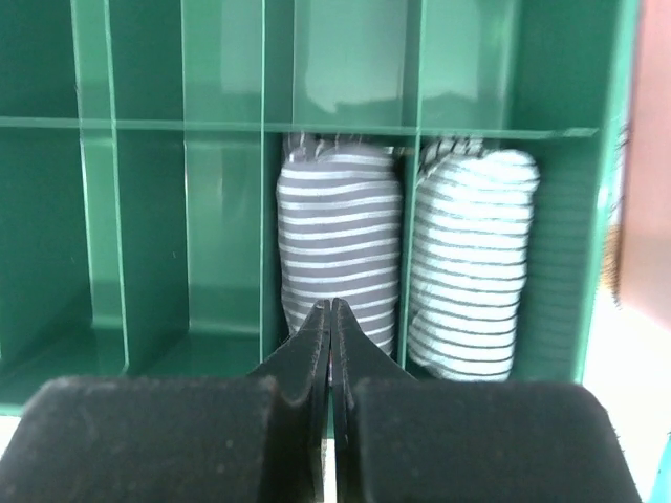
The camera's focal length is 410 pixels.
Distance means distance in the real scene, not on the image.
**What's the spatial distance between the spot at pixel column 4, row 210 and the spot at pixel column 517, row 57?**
0.252 m.

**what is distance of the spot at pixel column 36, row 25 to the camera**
0.197 m.

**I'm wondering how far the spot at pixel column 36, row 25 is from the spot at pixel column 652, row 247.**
0.313 m.

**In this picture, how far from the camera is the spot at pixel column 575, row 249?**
0.152 m.

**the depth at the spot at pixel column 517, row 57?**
0.203 m.

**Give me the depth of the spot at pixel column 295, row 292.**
0.179 m.

